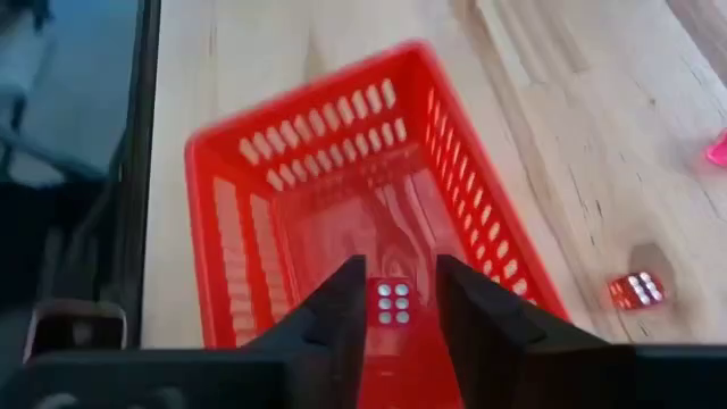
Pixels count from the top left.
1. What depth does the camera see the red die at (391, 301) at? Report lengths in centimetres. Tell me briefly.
Estimated at 17.1 centimetres.
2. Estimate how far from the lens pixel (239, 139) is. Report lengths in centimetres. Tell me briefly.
Estimated at 16.7 centimetres.
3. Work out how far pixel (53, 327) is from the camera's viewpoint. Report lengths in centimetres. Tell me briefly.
Approximately 16.0 centimetres.
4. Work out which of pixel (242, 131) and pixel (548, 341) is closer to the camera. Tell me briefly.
pixel (548, 341)
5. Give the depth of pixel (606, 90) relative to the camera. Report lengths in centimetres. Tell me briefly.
Close to 18.6 centimetres.
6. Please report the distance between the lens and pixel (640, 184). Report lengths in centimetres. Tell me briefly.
About 16.6 centimetres from the camera.
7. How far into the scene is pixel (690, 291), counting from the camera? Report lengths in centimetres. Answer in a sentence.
The camera is 14.8 centimetres from pixel (690, 291).
